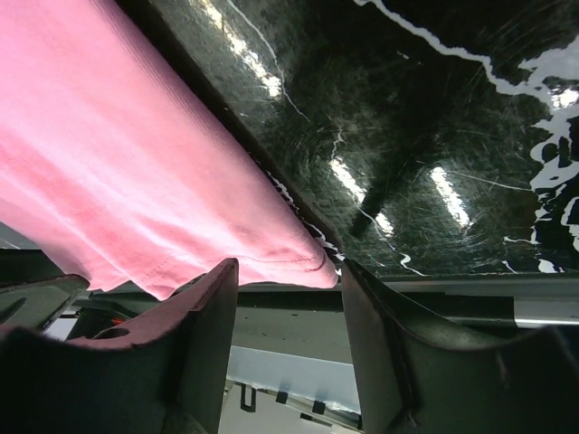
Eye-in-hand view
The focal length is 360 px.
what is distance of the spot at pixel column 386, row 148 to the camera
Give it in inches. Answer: 3.9 in
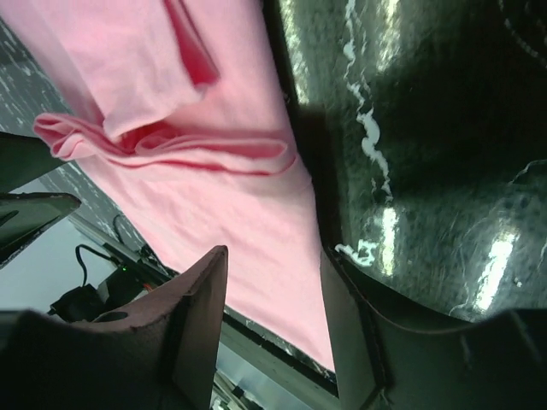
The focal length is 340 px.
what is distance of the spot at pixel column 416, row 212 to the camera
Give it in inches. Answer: 5.0 in
